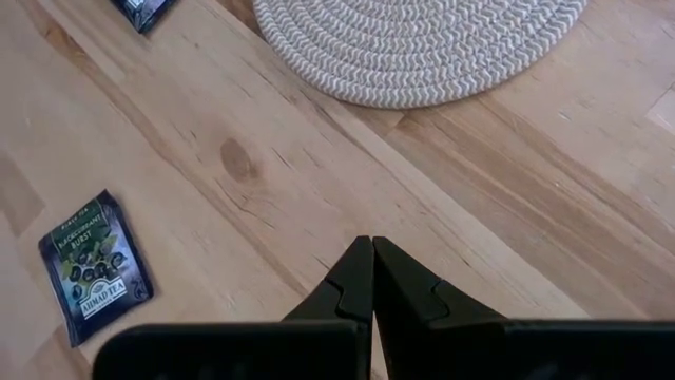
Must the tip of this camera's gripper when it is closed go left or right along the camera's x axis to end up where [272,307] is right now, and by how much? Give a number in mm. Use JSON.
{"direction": "left", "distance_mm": 50}

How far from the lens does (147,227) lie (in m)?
0.216

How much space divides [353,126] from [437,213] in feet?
0.216

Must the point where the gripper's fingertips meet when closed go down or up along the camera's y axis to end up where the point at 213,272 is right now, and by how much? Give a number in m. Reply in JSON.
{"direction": "down", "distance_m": 0.029}

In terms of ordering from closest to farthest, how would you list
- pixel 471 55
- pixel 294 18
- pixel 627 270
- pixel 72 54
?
pixel 627 270, pixel 471 55, pixel 294 18, pixel 72 54

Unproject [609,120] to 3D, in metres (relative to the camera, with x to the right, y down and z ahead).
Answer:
(0.124, -0.033, 0.160)

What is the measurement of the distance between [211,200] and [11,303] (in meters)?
0.166

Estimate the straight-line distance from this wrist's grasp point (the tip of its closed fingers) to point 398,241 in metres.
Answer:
0.069

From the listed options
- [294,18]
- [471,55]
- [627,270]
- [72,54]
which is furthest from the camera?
[72,54]

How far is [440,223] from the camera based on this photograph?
0.172 m

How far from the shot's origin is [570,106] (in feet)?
0.544

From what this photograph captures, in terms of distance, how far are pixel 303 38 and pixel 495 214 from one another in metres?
0.146

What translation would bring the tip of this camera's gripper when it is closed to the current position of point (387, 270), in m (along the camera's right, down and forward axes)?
(-0.001, 0.000, -0.029)

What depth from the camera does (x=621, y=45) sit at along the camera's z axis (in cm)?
16.4

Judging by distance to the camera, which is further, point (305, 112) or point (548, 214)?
point (305, 112)

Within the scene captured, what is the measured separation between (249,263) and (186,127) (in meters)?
0.099

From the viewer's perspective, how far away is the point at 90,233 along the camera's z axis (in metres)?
0.221

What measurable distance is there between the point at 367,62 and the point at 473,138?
71 mm

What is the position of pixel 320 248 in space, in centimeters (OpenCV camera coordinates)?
(-1.3, 3.1, 18.5)

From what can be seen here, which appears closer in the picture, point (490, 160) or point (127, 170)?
point (490, 160)

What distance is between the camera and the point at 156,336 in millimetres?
34

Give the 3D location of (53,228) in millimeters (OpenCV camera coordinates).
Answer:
(-202, 26, 235)

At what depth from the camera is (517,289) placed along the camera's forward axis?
0.520 ft

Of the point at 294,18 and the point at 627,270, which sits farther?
the point at 294,18

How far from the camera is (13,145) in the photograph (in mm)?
257

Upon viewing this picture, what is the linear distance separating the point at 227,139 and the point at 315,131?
58 mm

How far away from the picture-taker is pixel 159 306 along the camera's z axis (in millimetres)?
204
